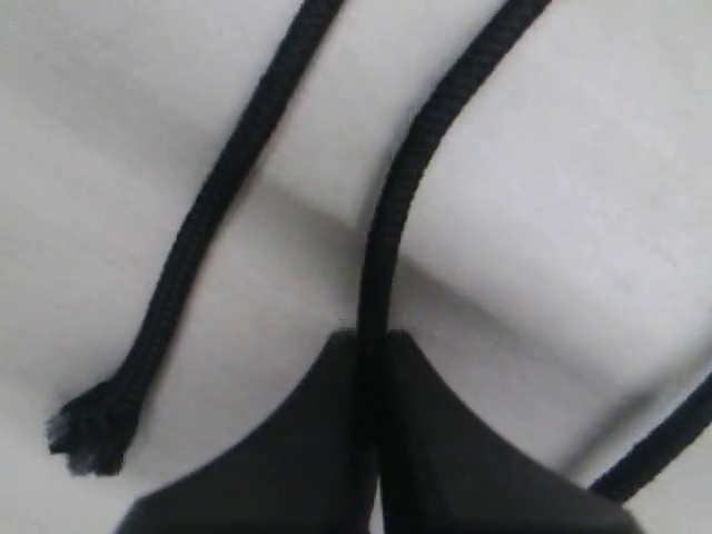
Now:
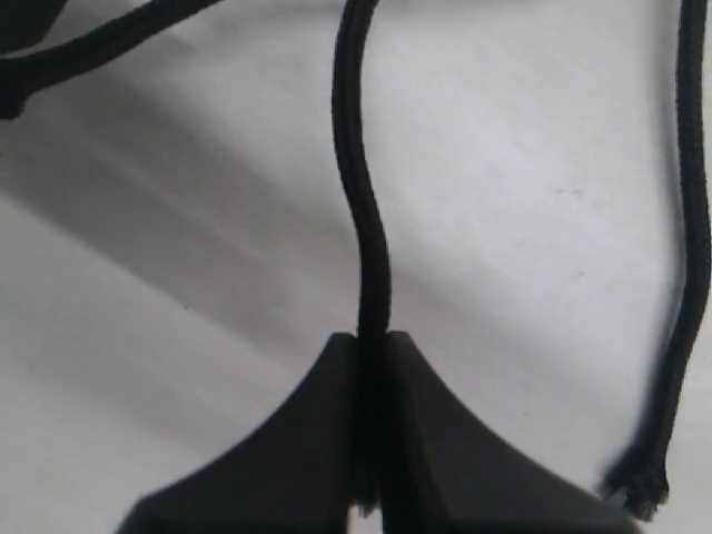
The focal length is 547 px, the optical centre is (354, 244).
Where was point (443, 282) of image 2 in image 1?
[555, 418]
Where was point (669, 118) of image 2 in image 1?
out of view
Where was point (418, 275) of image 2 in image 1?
[522, 411]
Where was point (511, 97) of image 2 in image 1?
[656, 181]
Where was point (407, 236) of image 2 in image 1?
[508, 363]
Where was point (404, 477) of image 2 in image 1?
on the gripper
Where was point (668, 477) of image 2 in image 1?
out of view
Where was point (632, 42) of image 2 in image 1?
out of view
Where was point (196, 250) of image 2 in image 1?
[232, 388]
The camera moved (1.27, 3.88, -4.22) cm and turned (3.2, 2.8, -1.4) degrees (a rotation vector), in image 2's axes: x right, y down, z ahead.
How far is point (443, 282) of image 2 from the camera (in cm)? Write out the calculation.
In image 1: (555, 418)
Lens distortion: small
With the camera's turn undone = (555, 418) rotated by (-3.2, -2.8, 1.4) degrees = (524, 454)
Parallax in y = 454 − 282 = 172 px
Pixels from centre = 454 − 244 = 210 px
Depth = (focal length × move down − pixels from centre × move ahead) / parallax = (547 × 3.88 − 210 × (-4.22)) / 172 = (2122.36 − (-886.2)) / 172 = 3008.56 / 172 = 17.5 cm
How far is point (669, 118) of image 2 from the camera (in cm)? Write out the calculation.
In image 1: out of view, so can't triangulate
Depth by eye ≈ 16.9 cm
